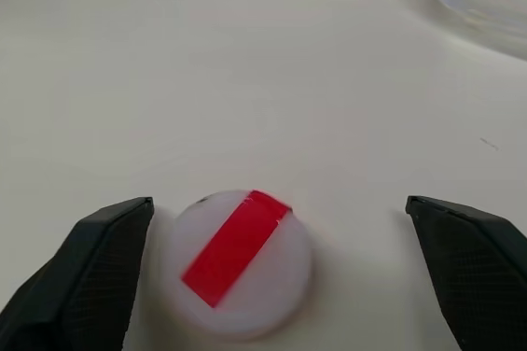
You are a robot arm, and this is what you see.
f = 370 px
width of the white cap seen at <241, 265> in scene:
3.5 cm
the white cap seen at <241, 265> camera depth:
8.3 cm
